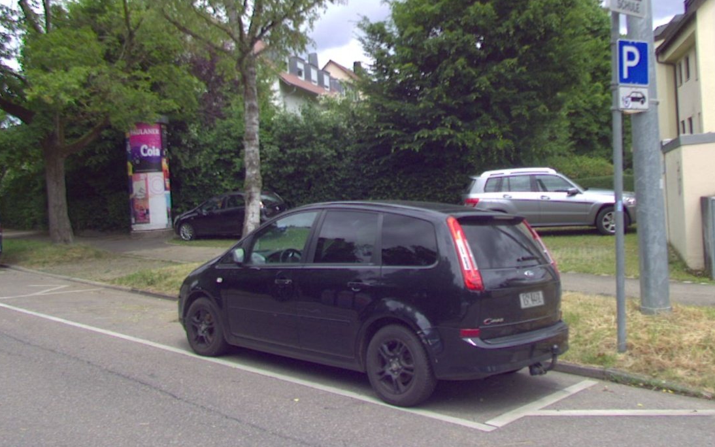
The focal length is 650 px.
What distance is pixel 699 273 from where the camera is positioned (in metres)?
10.7

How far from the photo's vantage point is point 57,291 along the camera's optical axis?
13.3 meters

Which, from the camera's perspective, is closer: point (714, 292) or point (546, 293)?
point (546, 293)

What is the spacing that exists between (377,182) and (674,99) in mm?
16786

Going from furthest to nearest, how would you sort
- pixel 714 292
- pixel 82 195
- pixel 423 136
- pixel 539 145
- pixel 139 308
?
pixel 82 195
pixel 539 145
pixel 423 136
pixel 139 308
pixel 714 292

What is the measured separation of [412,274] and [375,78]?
18963 millimetres

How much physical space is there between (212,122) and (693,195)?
1910 cm

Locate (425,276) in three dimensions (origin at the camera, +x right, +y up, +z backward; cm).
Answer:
(51, -38, -489)

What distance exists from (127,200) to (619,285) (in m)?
22.8

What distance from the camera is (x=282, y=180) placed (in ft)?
80.0

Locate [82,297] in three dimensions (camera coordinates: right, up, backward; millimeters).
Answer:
(-5147, -1343, -12182)

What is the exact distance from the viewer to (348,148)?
24.9 meters

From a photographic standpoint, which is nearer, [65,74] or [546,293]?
[546,293]

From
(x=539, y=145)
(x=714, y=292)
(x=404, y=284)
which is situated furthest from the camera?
(x=539, y=145)

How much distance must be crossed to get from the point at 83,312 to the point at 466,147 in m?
15.5

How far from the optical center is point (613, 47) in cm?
611

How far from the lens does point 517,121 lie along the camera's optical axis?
906 inches

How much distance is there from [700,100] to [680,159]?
16316 millimetres

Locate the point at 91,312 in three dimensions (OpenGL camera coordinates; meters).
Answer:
(-4.29, -1.38, -10.53)

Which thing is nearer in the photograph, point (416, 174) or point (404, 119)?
point (404, 119)

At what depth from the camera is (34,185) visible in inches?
1115

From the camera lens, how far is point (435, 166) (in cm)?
2376

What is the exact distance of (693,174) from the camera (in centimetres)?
1063
